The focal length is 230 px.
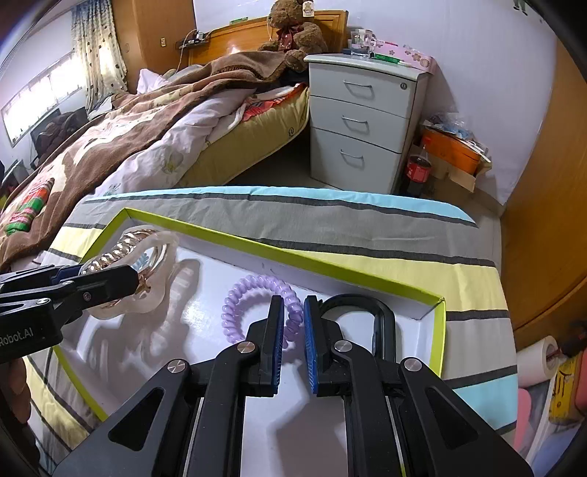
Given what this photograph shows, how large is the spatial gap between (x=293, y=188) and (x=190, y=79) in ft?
3.706

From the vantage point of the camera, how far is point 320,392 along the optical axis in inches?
2.58

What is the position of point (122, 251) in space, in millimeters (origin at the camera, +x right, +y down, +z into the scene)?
(-115, 4, 123)

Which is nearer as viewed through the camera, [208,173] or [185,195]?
[185,195]

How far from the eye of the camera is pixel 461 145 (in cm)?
67.3

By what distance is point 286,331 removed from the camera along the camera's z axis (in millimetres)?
132

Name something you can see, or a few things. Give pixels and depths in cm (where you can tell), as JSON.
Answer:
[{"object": "black carabiner", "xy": [367, 319], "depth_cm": 13.7}, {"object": "purple spiral hair tie", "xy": [257, 308]}]

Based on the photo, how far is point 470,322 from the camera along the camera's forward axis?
12.7cm

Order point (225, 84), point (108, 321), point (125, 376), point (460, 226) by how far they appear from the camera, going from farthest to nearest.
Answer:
point (225, 84) > point (460, 226) > point (108, 321) > point (125, 376)

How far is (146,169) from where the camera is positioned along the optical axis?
0.418 m

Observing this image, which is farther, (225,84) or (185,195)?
(225,84)

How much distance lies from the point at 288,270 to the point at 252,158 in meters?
0.668

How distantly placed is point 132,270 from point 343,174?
0.920 meters

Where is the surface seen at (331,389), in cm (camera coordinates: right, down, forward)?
(1.3, 4.9, 6.5)

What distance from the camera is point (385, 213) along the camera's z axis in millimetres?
197

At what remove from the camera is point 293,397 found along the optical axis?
11.1 cm

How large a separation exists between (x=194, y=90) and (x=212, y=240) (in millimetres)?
896

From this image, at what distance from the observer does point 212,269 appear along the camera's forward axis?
0.546 ft
